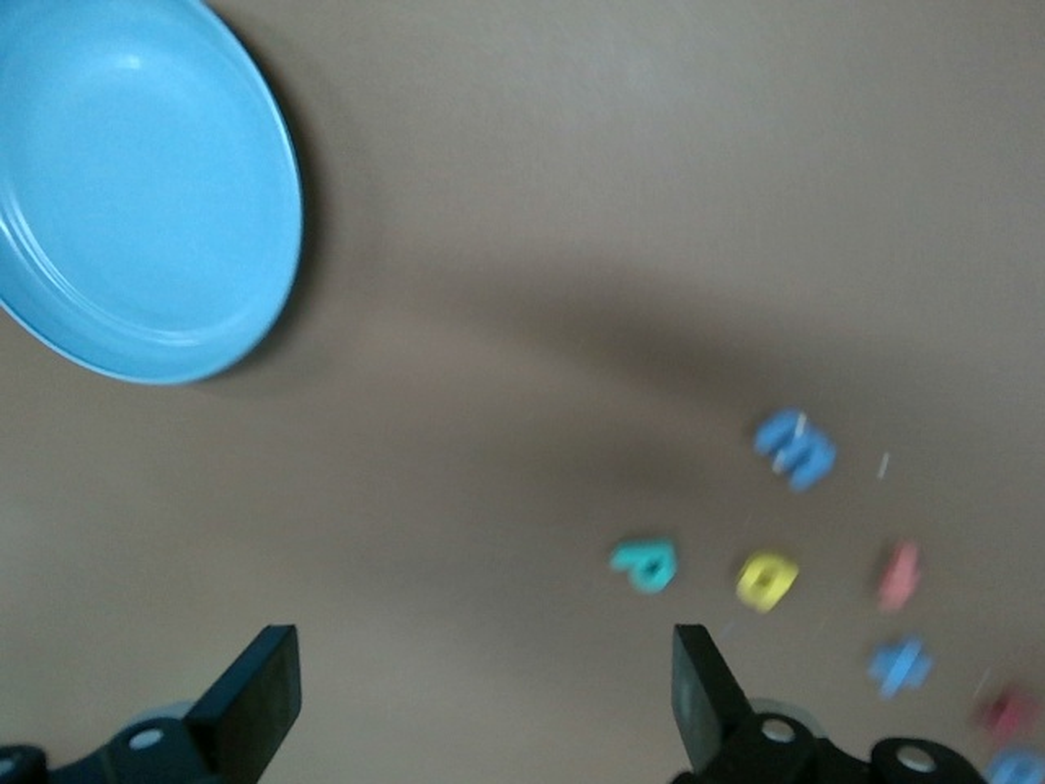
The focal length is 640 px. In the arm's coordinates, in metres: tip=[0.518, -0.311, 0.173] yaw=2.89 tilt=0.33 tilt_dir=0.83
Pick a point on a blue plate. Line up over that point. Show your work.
Blue plate: at (151, 187)
Where the gripper would land: (560, 392)
Gap right in the image ≈ -0.209 m
Gap up in the image ≈ 0.105 m
Image right, in the arm's axes = (cos(yaw), sin(yaw)) = (cos(2.89), sin(2.89)) = (-0.969, 0.249)
Image up, in the arm's axes = (-sin(yaw), cos(yaw)) = (-0.249, -0.969)
Move = gap right · image right + gap up · image up = -0.209 · (-0.969, 0.249) + 0.105 · (-0.249, -0.969) = (0.176, -0.154) m
New position = tip + move = (0.518, -0.311) + (0.176, -0.154) = (0.694, -0.465) m
Length of the move = √(0.176² + (-0.154)²) = 0.234 m
Lined up before the move (within 0.02 m)? 0.234 ≥ 0.02, so no
